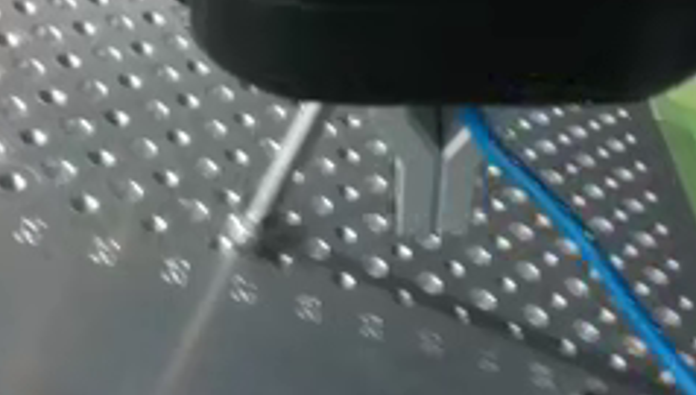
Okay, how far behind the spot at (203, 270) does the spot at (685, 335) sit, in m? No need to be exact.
0.07 m

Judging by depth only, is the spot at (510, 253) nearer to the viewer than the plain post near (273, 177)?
no

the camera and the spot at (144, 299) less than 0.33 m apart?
yes

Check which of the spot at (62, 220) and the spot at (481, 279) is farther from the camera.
the spot at (481, 279)

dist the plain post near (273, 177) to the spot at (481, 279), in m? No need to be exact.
0.09 m

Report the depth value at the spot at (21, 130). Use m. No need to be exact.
0.26 m

